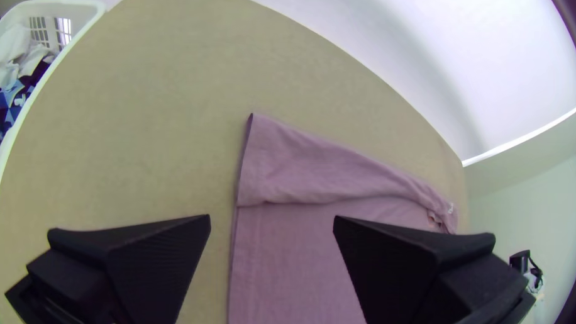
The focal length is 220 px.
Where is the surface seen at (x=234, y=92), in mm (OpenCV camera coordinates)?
(-63, -84, 248)

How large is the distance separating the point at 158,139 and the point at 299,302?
227 mm

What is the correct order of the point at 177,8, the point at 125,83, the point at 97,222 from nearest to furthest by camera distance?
the point at 97,222, the point at 125,83, the point at 177,8

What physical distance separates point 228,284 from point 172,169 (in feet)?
0.401

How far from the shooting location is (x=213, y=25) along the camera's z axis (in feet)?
0.879

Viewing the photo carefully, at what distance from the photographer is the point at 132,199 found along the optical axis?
0.510ft

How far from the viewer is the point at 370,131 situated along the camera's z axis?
0.368 m

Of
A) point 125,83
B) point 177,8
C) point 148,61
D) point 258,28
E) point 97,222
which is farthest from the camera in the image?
point 258,28

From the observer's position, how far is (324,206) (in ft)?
0.855

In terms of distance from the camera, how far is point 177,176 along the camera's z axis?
185mm

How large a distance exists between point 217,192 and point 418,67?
2.071ft

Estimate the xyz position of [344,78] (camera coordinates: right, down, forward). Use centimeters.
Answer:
(11.1, -16.0, 38.6)

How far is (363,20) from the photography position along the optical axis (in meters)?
0.424

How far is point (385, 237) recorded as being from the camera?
0.222ft

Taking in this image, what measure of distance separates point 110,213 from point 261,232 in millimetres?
150

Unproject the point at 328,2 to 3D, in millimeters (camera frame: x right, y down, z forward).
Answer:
(101, -365, 395)

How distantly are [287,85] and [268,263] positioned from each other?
232 mm

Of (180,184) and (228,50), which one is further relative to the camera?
(228,50)

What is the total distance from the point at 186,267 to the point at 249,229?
0.430 ft

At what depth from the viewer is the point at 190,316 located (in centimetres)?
14.6

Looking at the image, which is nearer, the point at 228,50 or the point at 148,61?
the point at 148,61

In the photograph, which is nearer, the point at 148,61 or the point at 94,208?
the point at 94,208

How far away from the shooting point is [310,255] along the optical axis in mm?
230
